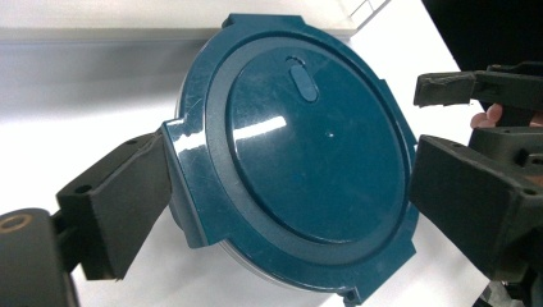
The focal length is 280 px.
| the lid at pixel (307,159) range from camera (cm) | 13.3 |
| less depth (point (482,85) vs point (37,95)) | point (37,95) |
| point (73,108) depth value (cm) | 15.4 |
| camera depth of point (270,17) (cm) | 15.7 |
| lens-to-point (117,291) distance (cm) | 13.7 |
